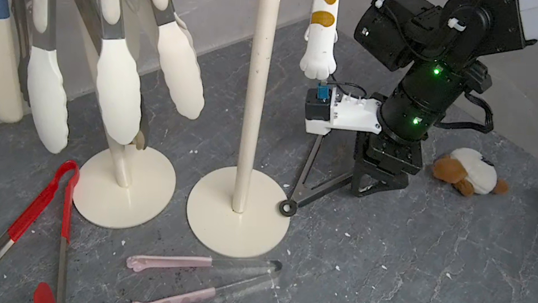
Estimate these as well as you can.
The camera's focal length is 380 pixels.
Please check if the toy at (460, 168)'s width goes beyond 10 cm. no
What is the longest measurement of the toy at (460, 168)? about 9.8 cm
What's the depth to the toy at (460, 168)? about 55.3 cm
